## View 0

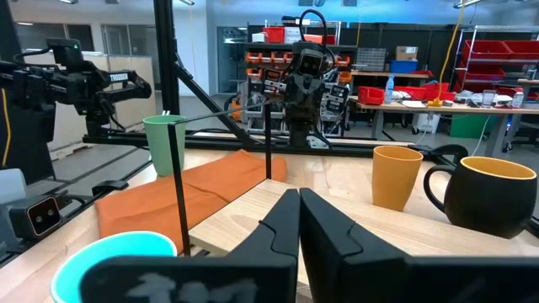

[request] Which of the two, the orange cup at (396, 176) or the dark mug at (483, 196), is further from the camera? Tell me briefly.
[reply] Looks like the orange cup.
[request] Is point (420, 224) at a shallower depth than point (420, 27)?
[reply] yes
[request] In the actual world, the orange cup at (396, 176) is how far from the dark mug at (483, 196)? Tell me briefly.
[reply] roughly 0.11 meters
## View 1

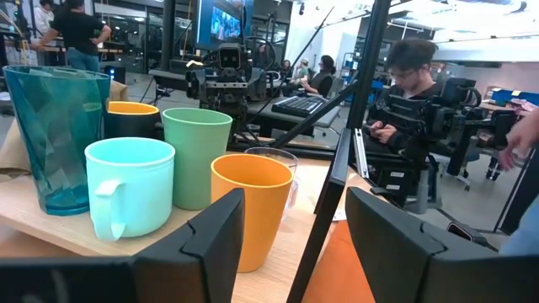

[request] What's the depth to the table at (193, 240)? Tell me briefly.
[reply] Estimated at 0.06 meters.
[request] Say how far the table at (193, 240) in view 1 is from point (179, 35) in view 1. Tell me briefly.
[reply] Close to 1.26 meters.
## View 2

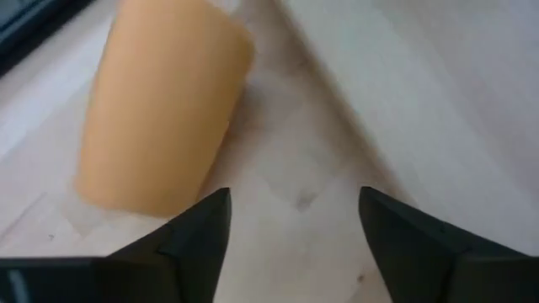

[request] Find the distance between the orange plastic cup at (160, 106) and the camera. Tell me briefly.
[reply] The camera is 0.12 meters from the orange plastic cup at (160, 106).
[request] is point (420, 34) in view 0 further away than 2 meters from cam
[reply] yes
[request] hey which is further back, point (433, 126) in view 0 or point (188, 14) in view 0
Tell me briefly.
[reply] Probably point (188, 14) in view 0.
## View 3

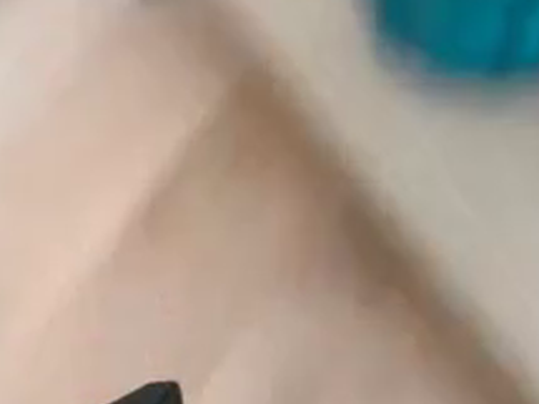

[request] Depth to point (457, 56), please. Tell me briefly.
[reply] 0.19 meters or so.
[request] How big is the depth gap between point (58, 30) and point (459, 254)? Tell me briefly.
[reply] Roughly 0.10 meters farther from the camera.
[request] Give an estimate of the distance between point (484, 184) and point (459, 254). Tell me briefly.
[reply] 0.02 meters or so.
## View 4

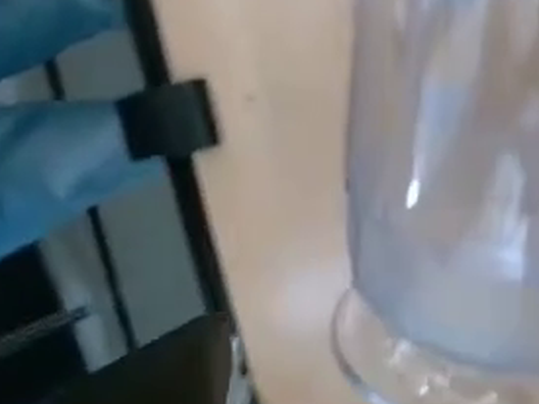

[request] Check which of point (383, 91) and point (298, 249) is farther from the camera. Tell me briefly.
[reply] Point (298, 249), by depth.
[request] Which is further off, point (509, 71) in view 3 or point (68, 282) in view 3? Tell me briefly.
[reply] Point (68, 282) in view 3.
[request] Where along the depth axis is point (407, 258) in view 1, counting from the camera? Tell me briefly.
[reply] 0.07 meters.
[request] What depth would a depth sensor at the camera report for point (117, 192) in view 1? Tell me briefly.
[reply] It's about 0.26 meters away.
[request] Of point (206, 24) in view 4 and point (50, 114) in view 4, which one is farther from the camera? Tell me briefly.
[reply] It would be point (50, 114) in view 4.
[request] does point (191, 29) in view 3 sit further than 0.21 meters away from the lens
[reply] yes
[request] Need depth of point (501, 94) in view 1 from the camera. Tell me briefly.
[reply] The depth is 3.45 meters.
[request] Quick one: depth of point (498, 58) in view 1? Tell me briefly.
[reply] 3.94 meters or so.
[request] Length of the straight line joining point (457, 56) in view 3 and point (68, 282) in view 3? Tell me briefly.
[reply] Approximately 0.12 meters.
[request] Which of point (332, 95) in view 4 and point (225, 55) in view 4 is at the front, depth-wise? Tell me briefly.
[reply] That would be point (332, 95) in view 4.
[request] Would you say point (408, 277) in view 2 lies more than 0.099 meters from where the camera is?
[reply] no
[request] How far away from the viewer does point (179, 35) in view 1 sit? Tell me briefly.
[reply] About 1.15 meters from the camera.
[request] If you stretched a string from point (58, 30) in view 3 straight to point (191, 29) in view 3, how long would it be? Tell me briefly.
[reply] ~0.04 meters
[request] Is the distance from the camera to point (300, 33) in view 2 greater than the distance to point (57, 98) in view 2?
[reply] no
